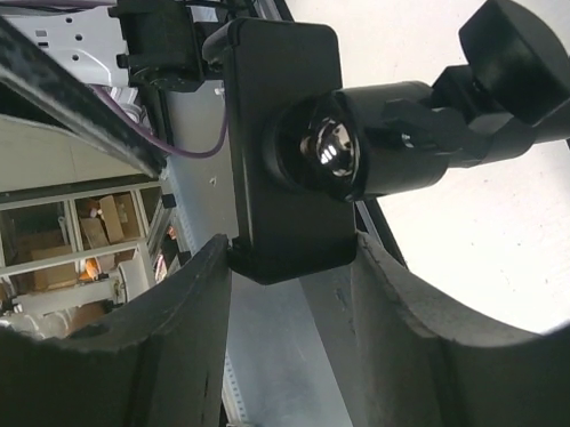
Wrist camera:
- Side offset from my fingertips to the ball joint seen at 323,154?
- Right by 0.8 centimetres.
